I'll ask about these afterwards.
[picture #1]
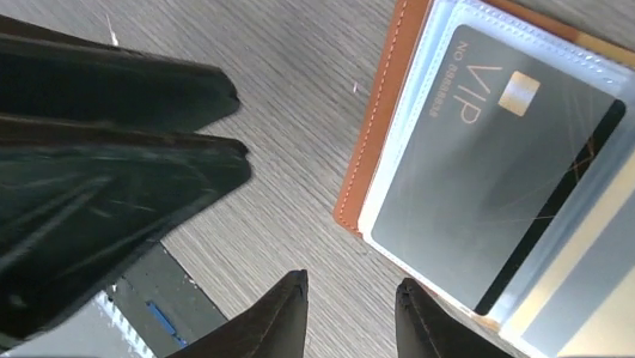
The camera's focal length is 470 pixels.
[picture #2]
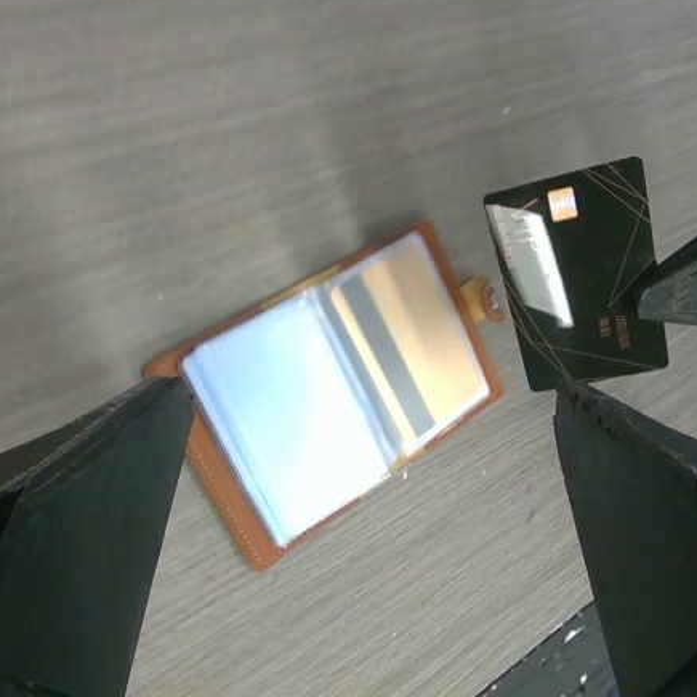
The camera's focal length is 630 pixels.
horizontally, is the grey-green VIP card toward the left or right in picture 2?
right

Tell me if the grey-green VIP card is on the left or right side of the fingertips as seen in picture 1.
right

